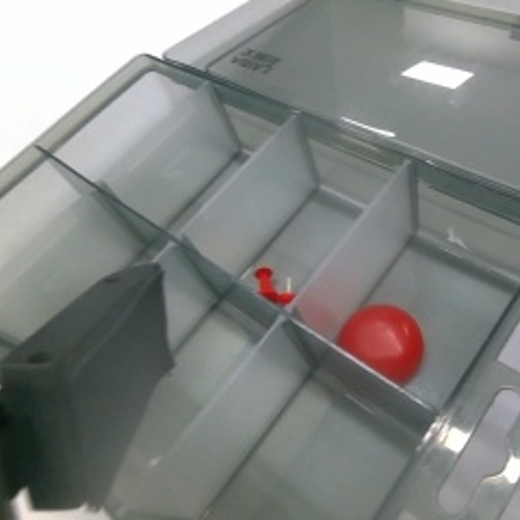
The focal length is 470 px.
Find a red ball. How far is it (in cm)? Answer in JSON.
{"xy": [380, 336], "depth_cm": 15.4}
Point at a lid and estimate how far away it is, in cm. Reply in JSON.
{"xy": [508, 92], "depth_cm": 20.9}
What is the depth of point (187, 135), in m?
0.198
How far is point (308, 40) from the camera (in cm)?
26.1
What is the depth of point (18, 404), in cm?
6.0
